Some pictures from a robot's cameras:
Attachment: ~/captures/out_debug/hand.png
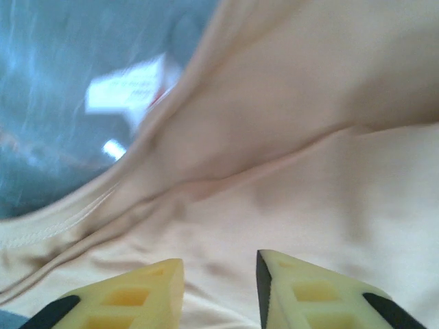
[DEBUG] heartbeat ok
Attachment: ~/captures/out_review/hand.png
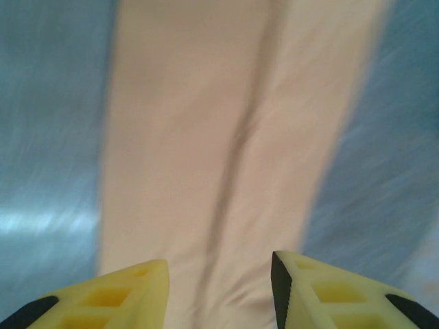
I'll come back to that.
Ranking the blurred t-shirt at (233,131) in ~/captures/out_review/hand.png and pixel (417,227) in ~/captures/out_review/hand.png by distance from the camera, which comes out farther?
pixel (417,227) in ~/captures/out_review/hand.png
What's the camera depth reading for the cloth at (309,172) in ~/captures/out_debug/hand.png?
112mm
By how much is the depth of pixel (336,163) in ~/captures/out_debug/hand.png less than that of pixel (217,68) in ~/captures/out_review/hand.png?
77mm
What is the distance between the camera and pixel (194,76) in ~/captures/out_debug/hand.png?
102mm
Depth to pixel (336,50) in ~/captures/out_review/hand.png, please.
234mm
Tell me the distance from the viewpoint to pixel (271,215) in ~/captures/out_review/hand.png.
268mm
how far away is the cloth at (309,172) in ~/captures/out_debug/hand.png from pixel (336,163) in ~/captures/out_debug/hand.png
12mm
